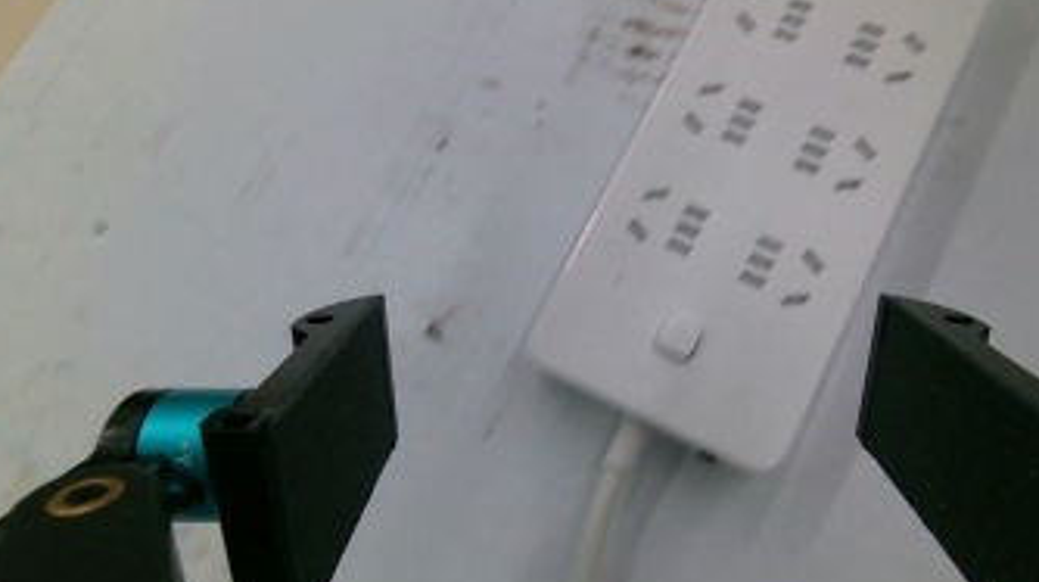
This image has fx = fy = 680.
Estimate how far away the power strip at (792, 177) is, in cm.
21.8
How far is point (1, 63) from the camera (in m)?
0.31
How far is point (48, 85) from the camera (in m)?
0.30
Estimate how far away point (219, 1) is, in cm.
29.9
